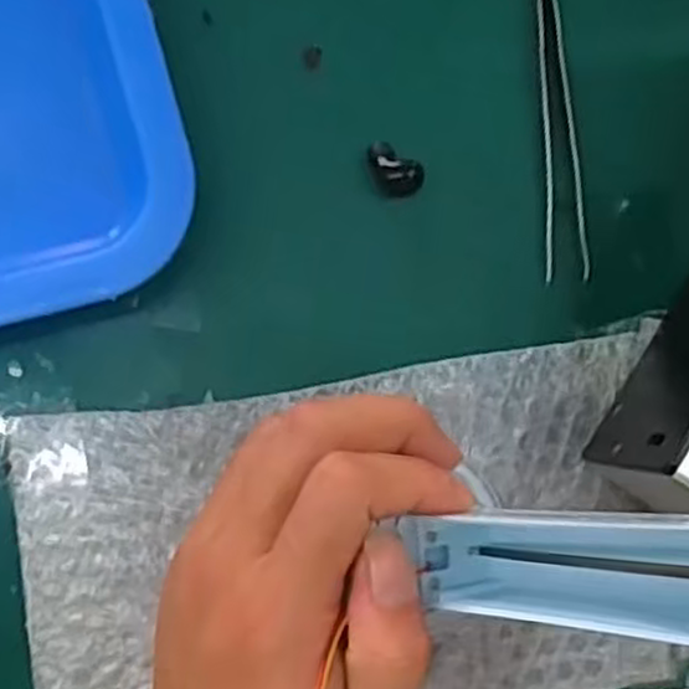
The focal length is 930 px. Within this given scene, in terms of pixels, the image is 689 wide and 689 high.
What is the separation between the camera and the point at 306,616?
0.750 ft

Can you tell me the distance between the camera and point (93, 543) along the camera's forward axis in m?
0.31

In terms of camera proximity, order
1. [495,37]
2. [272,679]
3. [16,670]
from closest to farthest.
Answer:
[272,679] → [16,670] → [495,37]

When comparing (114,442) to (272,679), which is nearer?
(272,679)

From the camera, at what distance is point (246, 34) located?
0.33 m

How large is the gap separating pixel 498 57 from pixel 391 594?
203 millimetres

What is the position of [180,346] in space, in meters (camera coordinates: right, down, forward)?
(-0.055, 0.001, 0.319)

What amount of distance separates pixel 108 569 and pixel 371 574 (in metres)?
0.11

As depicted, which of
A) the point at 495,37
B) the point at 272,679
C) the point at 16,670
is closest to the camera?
the point at 272,679

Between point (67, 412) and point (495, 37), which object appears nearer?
point (67, 412)

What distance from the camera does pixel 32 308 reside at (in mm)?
282

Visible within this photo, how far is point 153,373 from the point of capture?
1.039ft

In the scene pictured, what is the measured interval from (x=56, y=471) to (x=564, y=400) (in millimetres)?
173

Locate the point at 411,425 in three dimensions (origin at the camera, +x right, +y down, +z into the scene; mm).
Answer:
(19, 23, 260)

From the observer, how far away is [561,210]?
0.33 m

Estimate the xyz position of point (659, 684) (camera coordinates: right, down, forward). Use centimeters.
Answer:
(11.4, 12.2, 31.8)

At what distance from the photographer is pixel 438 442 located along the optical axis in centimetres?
26.5

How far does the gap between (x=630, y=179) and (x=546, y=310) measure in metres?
0.06

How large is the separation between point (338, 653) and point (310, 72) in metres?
0.20

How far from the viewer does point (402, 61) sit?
0.34 m

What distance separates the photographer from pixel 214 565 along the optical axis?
246 millimetres

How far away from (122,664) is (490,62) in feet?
0.80
